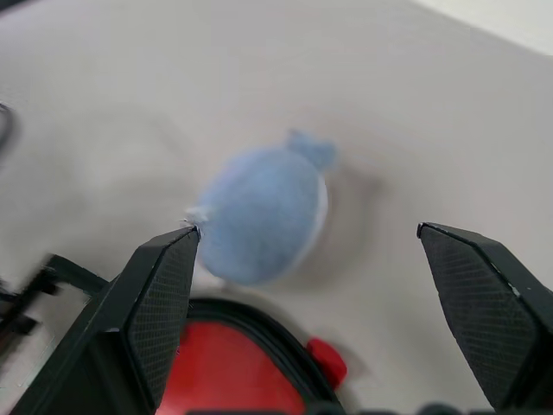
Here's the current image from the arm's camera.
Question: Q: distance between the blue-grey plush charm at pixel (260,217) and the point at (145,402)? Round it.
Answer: That's roughly 13 cm.

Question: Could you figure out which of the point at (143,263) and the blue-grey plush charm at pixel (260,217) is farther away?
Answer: The blue-grey plush charm at pixel (260,217) is more distant.

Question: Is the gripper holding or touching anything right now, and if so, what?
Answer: The gripper's jaws are open and don't appear to be holding anything.

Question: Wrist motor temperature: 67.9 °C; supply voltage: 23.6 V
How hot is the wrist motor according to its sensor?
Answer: The wrist motor's temperature reads 67.9 °C.

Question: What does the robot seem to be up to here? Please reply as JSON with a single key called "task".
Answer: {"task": "reaching toward a small soft item on a pale surface, possibly to pick it up"}

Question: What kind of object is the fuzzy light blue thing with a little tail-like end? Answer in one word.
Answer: Plush

